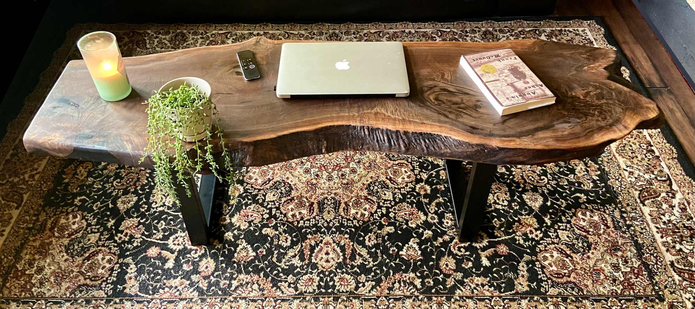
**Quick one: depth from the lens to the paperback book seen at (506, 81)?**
146.2 cm

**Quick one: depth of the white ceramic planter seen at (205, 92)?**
133.2 cm

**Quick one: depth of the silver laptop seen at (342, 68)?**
148.6 cm

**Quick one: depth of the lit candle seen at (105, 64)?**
135.8 cm

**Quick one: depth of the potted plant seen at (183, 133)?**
126.2 cm

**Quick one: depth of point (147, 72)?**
152.9 cm

